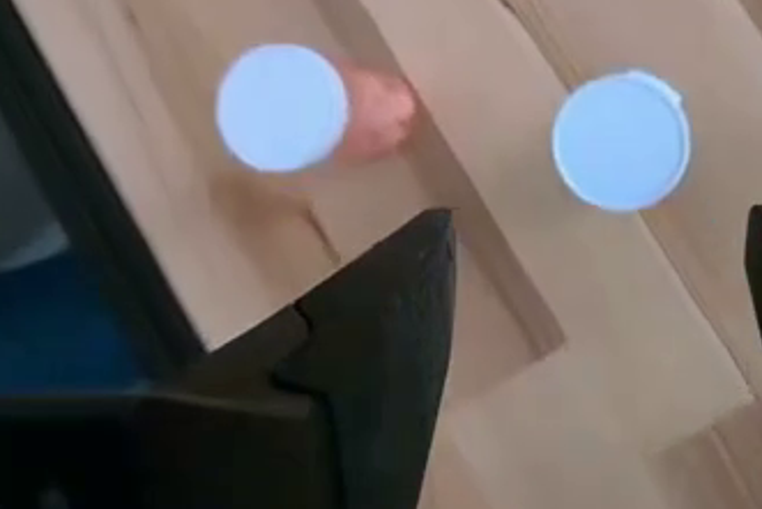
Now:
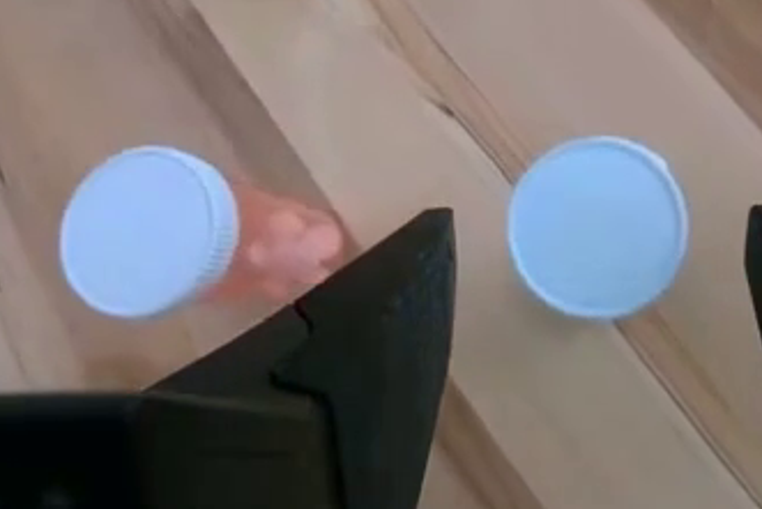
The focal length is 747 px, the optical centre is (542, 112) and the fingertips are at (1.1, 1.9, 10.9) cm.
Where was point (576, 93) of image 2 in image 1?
[618, 1]
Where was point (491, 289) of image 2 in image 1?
[536, 169]
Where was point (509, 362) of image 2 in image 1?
[549, 227]
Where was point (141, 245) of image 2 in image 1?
[281, 122]
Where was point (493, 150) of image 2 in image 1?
[542, 43]
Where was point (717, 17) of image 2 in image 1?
out of view
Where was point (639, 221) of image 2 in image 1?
[652, 146]
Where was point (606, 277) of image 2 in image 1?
[623, 183]
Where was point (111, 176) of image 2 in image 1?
[257, 66]
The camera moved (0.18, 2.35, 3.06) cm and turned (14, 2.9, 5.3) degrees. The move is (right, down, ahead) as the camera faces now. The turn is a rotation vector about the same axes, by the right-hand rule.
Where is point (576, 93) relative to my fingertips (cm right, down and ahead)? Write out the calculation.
Same point in image 1: (618, 1)
Lens distortion: small
Corrected for the turn = (618, 1) rotated by (-14, -2.9, -5.3) degrees = (577, 180)
Disparity in y = 180 - 93 = 87 px
Pixels from centre = 180 - 112 = 68 px
Depth = (focal length * move down - pixels from centre * move ahead) / disparity = (747 * 2.35 - 68 * 3.06) / 87 = (1755.45 - 208.08) / 87 = 1547.37 / 87 = 17.8 cm
Right of the camera = (x - centre x) * depth / focal length = (576 - 542) * 17.8 / 747 = 0.8 cm
Down from the camera = (y - centre y) * depth / focal length = (93 - 112) * 17.8 / 747 = -0.5 cm
Offset = (right, down, depth) - fingertips = (0.8, -0.5, 17.8) - (1.1, 1.9, 10.9) = (-0.3, -2.4, 6.9) cm
Between the fingers? no
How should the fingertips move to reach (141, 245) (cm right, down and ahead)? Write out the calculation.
Same point in image 1: (281, 122)
Lens distortion: small
Corrected for the turn = (281, 122) rotated by (-14, -2.9, -5.3) degrees = (238, 339)
Disparity in x = 238 - 141 = 97 px
Pixels from centre = 238 - 542 = -304 px
Depth = (focal length * move right - pixels from centre * move ahead) / disparity = (747 * 0.18 - (-304) * 3.06) / 97 = (134.46 - (-930.24)) / 97 = 1064.7 / 97 = 11.0 cm
Right of the camera = (x - centre x) * depth / focal length = (141 - 542) * 11.0 / 747 = -5.9 cm
Down from the camera = (y - centre y) * depth / focal length = (245 - 112) * 11.0 / 747 = 2.0 cm
Offset = (right, down, depth) - fingertips = (-5.9, 2.0, 11.0) - (1.1, 1.9, 10.9) = (-7.0, 0.1, 0.1) cm
Between the fingers? no
